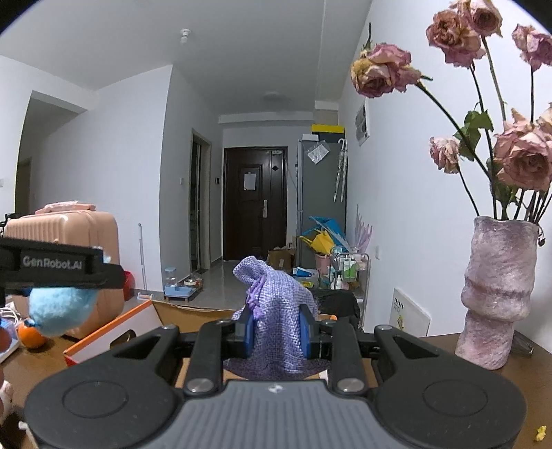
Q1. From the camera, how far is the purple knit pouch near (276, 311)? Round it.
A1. 13 centimetres.

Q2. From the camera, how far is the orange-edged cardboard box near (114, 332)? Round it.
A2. 31 centimetres.

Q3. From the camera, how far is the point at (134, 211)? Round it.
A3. 248 centimetres.

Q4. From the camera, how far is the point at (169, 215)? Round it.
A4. 274 centimetres.

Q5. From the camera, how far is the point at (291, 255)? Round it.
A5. 408 centimetres.

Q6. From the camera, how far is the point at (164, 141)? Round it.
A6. 242 centimetres.

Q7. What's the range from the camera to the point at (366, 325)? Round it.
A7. 176 centimetres.

